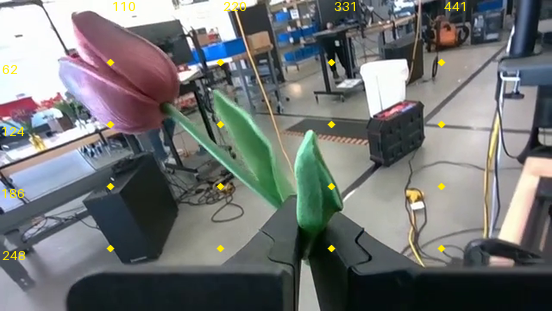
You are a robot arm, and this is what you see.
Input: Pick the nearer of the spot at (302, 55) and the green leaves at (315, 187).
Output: the green leaves at (315, 187)
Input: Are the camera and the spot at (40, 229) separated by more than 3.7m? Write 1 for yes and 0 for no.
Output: 0
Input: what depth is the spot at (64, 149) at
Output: around 1.9m
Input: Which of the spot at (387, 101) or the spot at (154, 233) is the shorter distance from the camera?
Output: the spot at (154, 233)
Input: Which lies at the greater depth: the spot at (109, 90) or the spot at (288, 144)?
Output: the spot at (288, 144)
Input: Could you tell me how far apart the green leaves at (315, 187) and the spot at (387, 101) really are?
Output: around 3.0m
